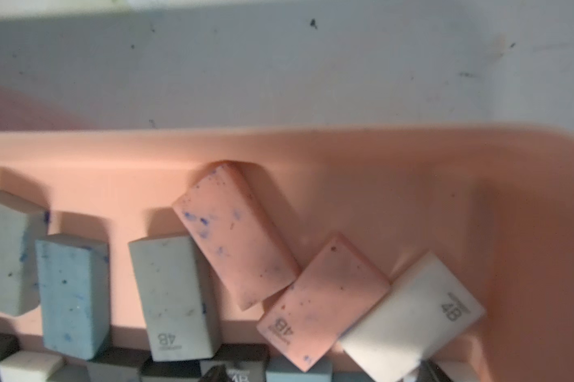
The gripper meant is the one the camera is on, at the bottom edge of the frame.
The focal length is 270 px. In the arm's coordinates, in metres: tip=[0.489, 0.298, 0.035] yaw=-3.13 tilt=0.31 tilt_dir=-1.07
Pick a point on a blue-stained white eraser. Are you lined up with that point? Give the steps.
Blue-stained white eraser: pixel (6, 224)
Going straight down, the gripper lands at: (317, 363)
Offset right in the picture ≈ -0.122 m
Offset up in the picture ≈ 0.044 m
Picture right, in the arm's axes = (cos(yaw), sin(yaw)) = (cos(-3.13), sin(-3.13)) = (-1.000, -0.012)
Picture up, in the arm's axes = (-sin(yaw), cos(yaw)) = (0.012, -1.000)
Move = offset right * picture right + offset up * picture up = -0.122 * (-1.000, -0.012) + 0.044 * (0.012, -1.000) = (0.123, -0.043) m
Goal = tip + move = (0.489, 0.298) + (0.123, -0.043) = (0.612, 0.255) m
Length of the move = sqrt(0.123^2 + (-0.043)^2) = 0.130 m
Lined up (within 0.02 m)? 0.130 >= 0.02, so no
